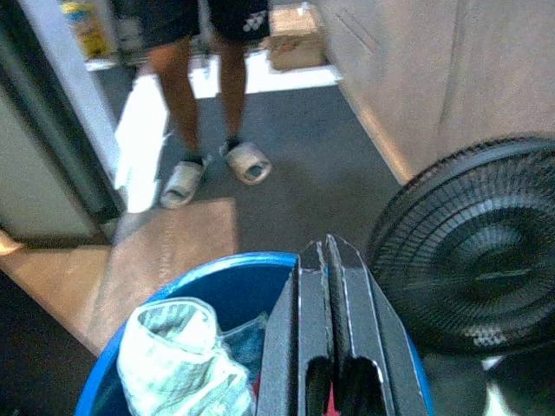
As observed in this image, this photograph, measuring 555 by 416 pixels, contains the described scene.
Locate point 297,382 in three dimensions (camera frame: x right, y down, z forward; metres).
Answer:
(0.003, 0.032, 0.066)

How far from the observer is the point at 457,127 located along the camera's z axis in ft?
2.807

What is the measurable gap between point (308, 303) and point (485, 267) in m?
0.462

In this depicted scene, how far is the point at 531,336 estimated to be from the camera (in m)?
0.497

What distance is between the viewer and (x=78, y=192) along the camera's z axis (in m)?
0.898

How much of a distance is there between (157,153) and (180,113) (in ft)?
1.124

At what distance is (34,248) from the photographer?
3.285ft

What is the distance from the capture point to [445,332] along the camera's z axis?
0.502 metres

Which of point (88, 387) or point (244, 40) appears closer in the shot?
point (88, 387)

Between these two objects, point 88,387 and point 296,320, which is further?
point 88,387

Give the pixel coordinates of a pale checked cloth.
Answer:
[177, 347]

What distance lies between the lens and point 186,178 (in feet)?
3.693

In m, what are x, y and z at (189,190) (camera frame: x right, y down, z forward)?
(-0.287, -0.057, 1.123)

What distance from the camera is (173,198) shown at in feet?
3.663

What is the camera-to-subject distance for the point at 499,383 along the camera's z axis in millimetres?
748

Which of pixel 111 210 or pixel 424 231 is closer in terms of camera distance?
pixel 424 231

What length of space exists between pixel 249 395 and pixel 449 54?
0.850 metres

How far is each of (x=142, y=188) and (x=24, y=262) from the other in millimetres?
386
